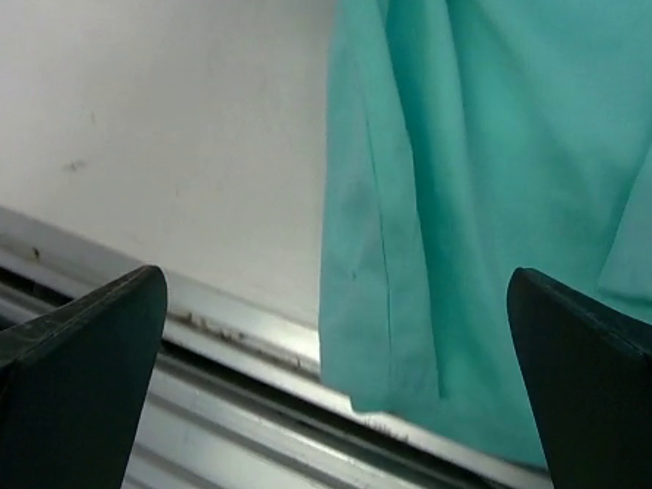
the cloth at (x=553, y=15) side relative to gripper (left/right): Right
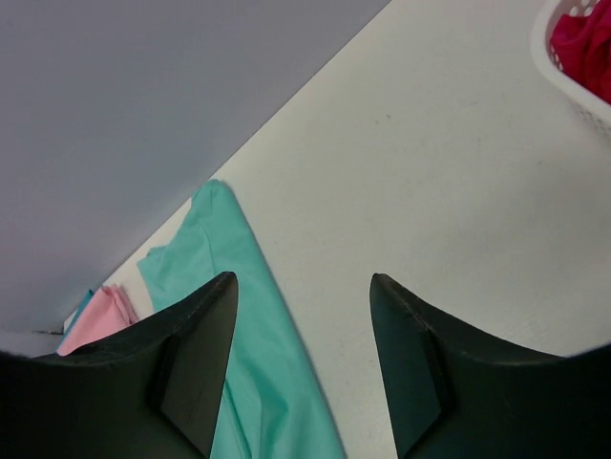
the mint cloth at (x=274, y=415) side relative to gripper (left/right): Left
